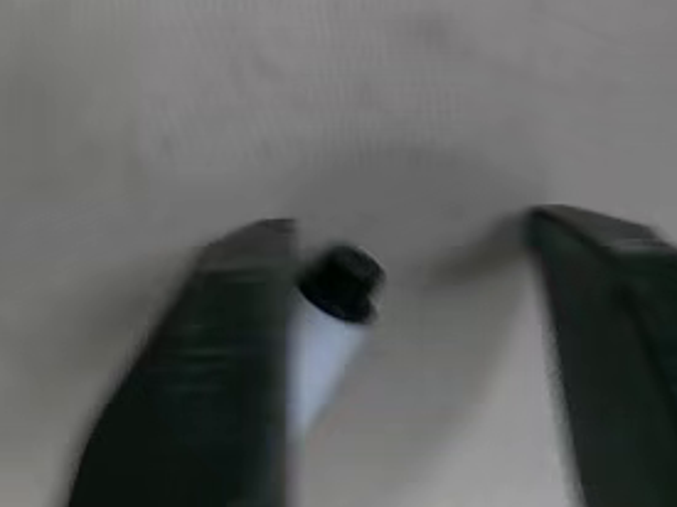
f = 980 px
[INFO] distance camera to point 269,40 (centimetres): 10
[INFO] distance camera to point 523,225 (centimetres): 11
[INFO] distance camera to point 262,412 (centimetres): 7
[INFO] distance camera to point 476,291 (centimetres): 12
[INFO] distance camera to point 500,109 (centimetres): 11
